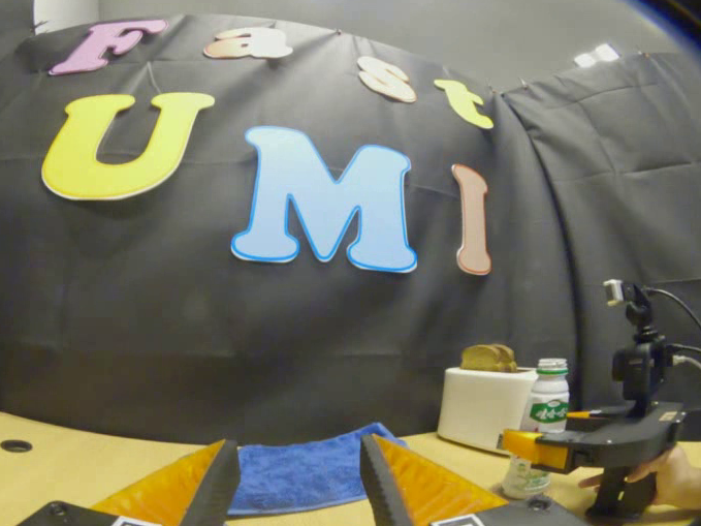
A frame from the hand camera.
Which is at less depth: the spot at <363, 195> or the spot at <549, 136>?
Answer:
The spot at <363, 195>.
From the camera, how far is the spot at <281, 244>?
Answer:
580 mm.
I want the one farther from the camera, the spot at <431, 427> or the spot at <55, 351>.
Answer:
The spot at <431, 427>.
